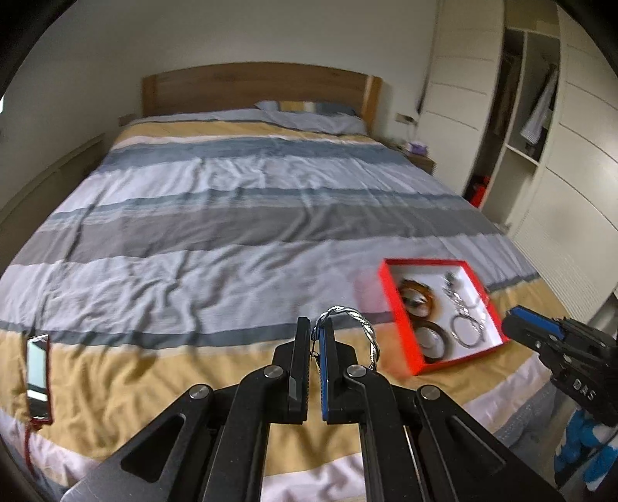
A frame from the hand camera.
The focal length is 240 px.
Question: What is the distance between pixel x=219, y=108 and pixel x=139, y=397, measured point to point?
1) 70.0in
2) 36.3in
Answer: 1) 70.0in

Question: If I drew a straight line from pixel x=197, y=358 to pixel x=238, y=356, how long would it be?
1) 0.5in
2) 2.2in
3) 0.8in
4) 1.3in
Answer: 2) 2.2in

Question: What depth does the camera see pixel x=255, y=375 at?
1) 9.2in
2) 1.7in
3) 5.2in
4) 3.0in
Answer: 4) 3.0in

Question: Which has the larger depth value, pixel x=370, y=375 or pixel x=197, y=358?
1) pixel x=197, y=358
2) pixel x=370, y=375
Answer: 1) pixel x=197, y=358

Question: How far is pixel x=255, y=375 away from pixel x=370, y=375?
1) 2.7in
2) 4.6in
3) 1.6in
Answer: 3) 1.6in

Question: What is the depth value of pixel x=238, y=356?
1) 19.4in
2) 10.8in
3) 6.0in
4) 3.4in
Answer: 2) 10.8in

Question: I want the one farther from the camera, pixel x=434, y=241 or pixel x=219, y=108.
1) pixel x=434, y=241
2) pixel x=219, y=108
Answer: 2) pixel x=219, y=108

